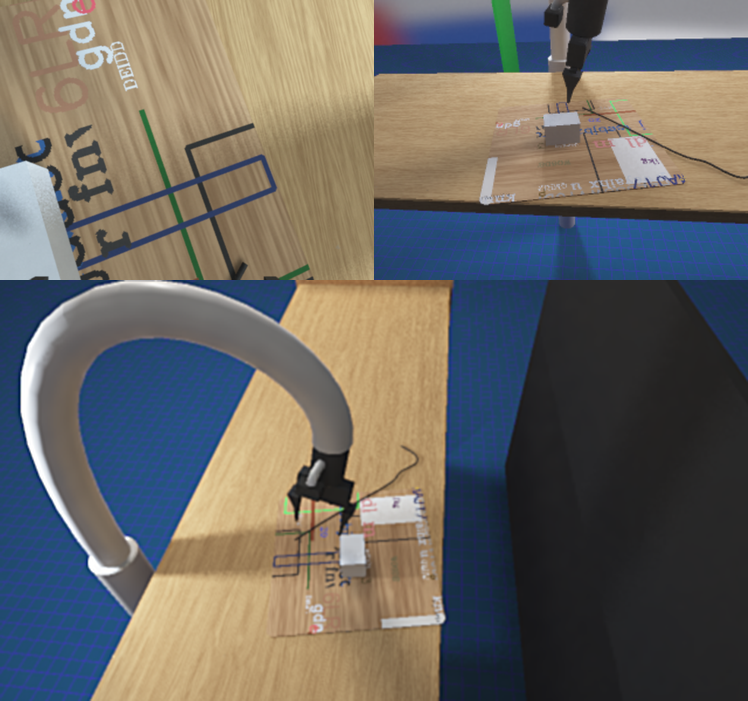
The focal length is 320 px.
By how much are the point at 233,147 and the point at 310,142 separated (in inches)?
2.32

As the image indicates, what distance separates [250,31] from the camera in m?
0.235

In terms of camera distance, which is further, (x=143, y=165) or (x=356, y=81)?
(x=356, y=81)

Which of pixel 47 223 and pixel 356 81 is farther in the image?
pixel 356 81

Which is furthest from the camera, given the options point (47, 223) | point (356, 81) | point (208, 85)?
point (356, 81)

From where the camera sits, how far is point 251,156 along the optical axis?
215mm

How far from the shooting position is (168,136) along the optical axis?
0.206 metres

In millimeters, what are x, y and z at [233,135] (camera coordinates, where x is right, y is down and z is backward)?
(31, -3, -215)

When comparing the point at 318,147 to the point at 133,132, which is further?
the point at 318,147

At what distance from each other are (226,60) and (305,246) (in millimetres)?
138

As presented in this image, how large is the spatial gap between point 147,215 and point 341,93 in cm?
16.9

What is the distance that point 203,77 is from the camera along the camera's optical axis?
0.218 meters

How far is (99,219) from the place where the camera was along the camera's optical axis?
18.9 centimetres

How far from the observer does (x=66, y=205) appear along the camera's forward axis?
0.613ft

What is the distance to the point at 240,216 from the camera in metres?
0.206

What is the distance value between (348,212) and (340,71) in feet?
0.346

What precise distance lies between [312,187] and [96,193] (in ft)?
0.479

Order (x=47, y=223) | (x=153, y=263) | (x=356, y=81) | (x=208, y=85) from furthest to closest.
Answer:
(x=356, y=81), (x=208, y=85), (x=153, y=263), (x=47, y=223)

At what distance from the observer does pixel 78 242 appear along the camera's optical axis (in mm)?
185

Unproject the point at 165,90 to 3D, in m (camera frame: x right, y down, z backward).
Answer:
(-0.014, -0.033, -0.211)

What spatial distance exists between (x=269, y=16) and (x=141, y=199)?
0.164m

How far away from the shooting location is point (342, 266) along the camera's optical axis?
215 mm

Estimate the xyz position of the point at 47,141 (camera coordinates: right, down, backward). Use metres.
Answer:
(-0.084, 0.001, -0.191)
